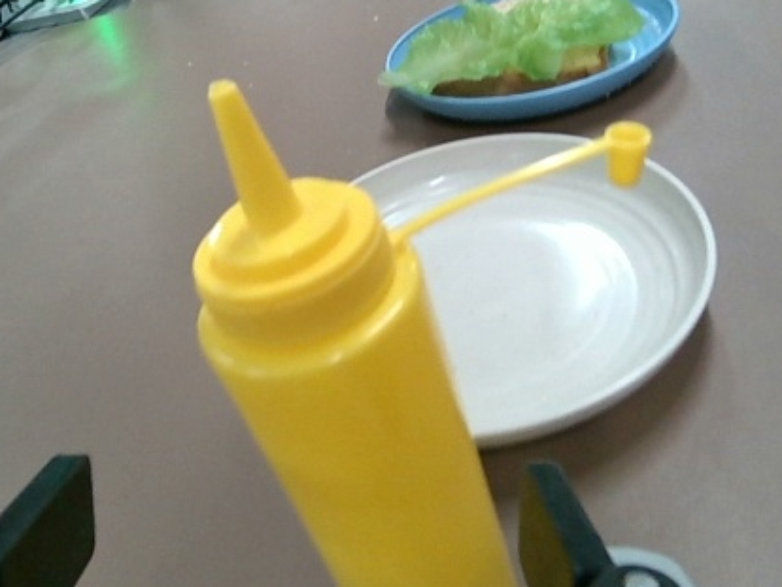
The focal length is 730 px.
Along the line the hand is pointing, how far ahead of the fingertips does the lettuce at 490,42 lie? 32.9 centimeters more.
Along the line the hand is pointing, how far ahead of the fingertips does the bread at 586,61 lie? 30.6 centimeters more.
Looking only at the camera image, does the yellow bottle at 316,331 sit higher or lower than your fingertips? The yellow bottle at 316,331 is higher in the camera image.
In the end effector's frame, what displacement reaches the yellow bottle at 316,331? 0.2 centimeters to the right, 4.2 centimeters up and 2.9 centimeters back, relative to the hand.
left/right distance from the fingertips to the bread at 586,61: Probably 15.4 centimeters to the right.
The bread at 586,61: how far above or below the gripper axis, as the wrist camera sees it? It's 11.8 centimeters up.
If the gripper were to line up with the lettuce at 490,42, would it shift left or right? I'm going with right.
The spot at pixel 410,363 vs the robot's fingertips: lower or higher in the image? In the image, the spot at pixel 410,363 appears higher than the robot's fingertips.
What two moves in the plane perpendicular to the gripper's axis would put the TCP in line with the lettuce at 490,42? In the end effector's frame, pointing the fingers straight at the lettuce at 490,42 calls for a shift of 9.8 centimeters to the right and 13.2 centimeters up.
